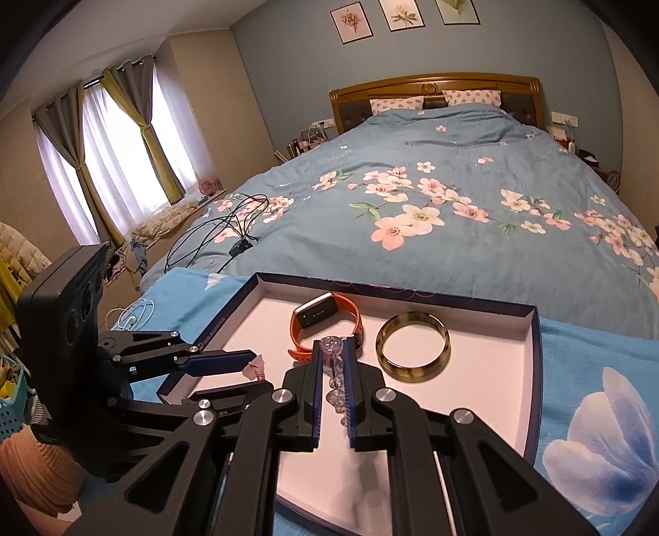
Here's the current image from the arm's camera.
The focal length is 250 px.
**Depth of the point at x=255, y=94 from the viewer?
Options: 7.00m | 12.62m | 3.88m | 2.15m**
2.15m

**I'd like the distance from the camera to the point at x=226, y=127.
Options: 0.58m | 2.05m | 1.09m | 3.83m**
2.05m

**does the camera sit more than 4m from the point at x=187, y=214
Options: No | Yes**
No

